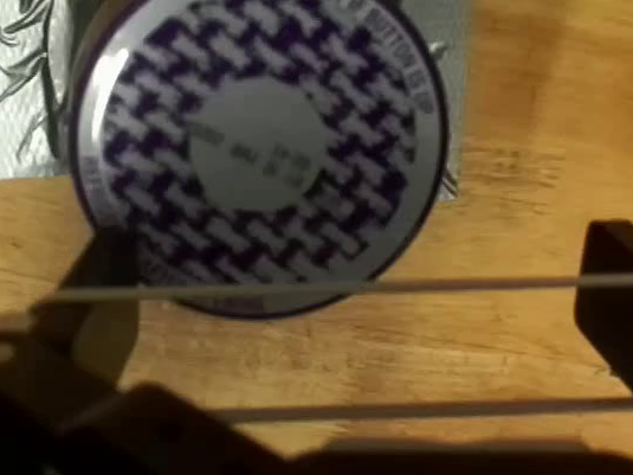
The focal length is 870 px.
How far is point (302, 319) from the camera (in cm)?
29.8
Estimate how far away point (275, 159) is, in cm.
14.0
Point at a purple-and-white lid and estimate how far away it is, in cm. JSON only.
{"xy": [258, 113], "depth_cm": 13.8}
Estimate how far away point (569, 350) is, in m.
0.302
